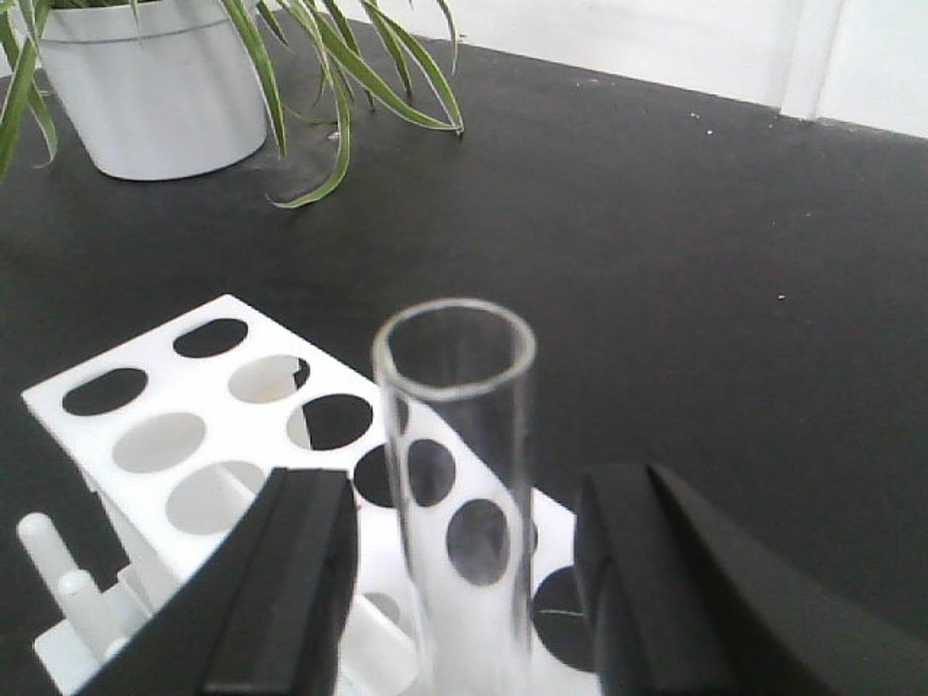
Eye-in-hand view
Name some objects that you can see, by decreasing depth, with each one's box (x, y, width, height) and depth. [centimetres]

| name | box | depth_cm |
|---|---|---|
| green spider plant | [0, 0, 464, 207] | 62.6 |
| white plant pot | [41, 0, 226, 180] | 51.8 |

